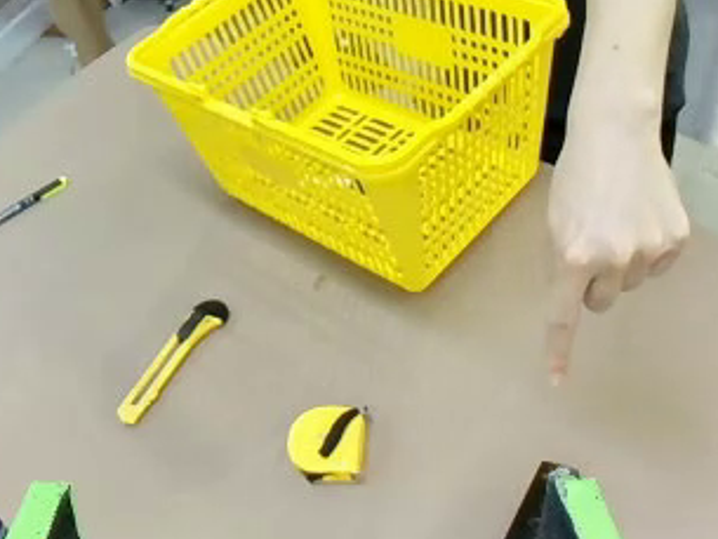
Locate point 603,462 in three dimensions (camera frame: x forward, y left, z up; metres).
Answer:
(0.608, -0.182, -0.143)

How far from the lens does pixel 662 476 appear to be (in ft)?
1.935

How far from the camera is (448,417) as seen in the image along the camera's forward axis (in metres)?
0.665

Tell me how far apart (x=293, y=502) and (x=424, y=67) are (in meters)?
0.451

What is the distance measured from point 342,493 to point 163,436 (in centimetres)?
17.1

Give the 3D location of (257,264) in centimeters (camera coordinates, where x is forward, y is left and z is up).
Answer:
(82.4, 9.8, 0.4)

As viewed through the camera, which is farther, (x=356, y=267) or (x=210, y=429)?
(x=356, y=267)

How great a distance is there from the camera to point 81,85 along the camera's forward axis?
1.141m

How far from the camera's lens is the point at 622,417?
0.629m

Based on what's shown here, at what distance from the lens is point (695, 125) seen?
2.115 m

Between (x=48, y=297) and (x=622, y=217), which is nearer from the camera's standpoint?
(x=622, y=217)

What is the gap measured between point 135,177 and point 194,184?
84 mm

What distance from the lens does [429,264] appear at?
0.724 meters

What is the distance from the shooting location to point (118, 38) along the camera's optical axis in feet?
9.891

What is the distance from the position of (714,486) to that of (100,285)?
24.06 inches

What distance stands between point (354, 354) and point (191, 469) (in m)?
0.168

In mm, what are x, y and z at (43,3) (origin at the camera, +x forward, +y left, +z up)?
(3203, 1277, 1081)

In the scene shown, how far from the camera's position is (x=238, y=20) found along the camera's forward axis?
34.50 inches

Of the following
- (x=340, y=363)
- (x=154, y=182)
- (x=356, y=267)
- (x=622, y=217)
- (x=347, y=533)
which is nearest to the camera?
(x=622, y=217)

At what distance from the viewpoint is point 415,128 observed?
0.903 metres

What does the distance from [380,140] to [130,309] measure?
0.313 m

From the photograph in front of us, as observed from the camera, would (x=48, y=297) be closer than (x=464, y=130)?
No

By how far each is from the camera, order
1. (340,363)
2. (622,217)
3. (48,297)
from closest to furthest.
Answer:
(622,217), (340,363), (48,297)
